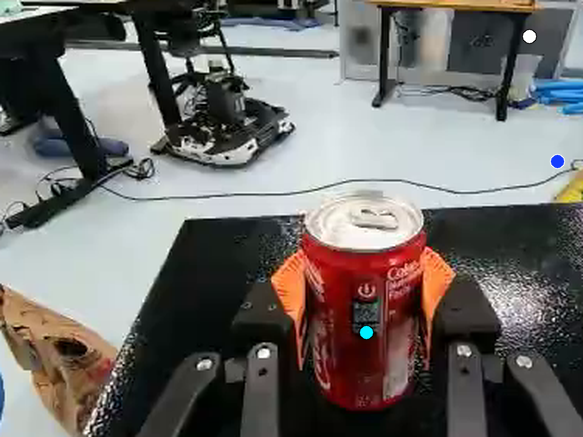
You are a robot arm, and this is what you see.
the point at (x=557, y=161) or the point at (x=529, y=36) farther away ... point at (x=529, y=36)
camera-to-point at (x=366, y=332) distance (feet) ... 0.5
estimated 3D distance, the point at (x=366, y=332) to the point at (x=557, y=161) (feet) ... 7.3
